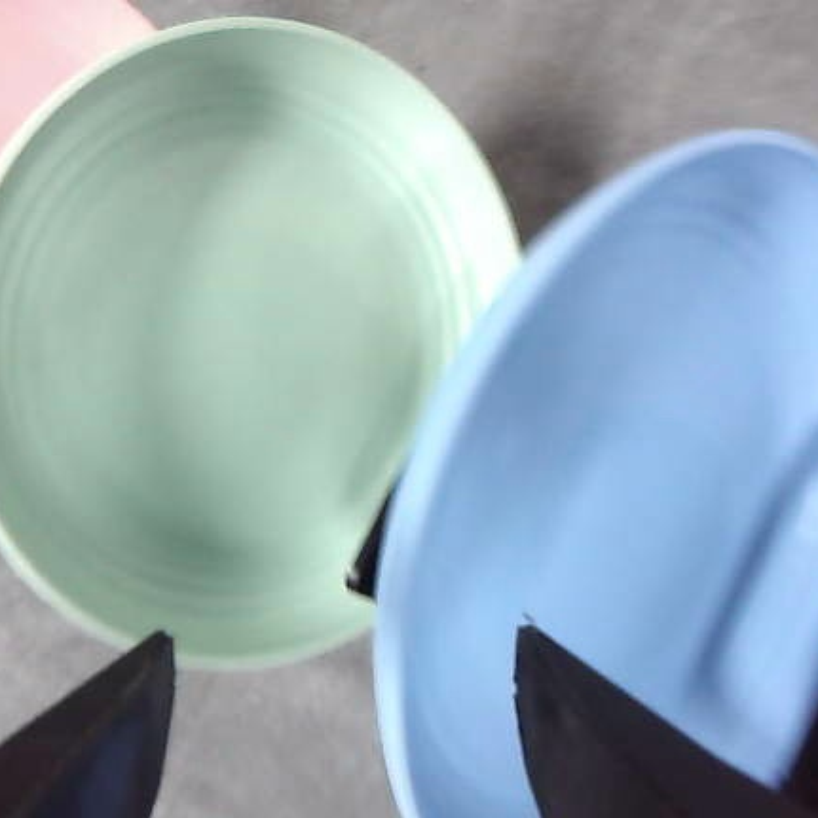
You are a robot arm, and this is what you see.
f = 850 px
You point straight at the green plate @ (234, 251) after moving 3.5 centimetres to the left and 3.3 centimetres up.
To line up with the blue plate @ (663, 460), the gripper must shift right.
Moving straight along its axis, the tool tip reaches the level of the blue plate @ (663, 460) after 11.3 centimetres.
